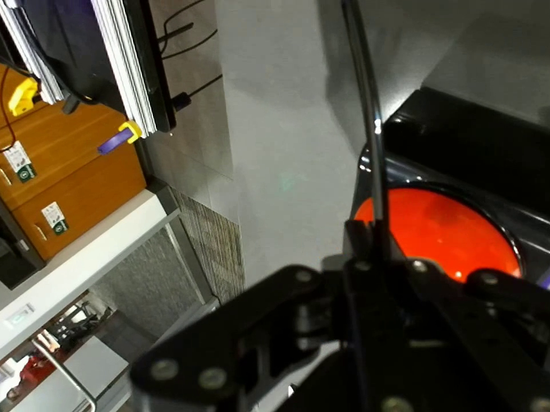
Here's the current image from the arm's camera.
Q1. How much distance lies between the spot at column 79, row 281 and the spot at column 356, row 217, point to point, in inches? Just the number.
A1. 91.7

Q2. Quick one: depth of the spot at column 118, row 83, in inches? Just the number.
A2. 22.6

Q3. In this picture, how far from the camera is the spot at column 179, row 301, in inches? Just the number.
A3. 142.4

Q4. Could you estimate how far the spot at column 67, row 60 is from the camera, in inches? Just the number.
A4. 26.4

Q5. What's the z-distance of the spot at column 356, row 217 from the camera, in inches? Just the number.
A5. 9.1

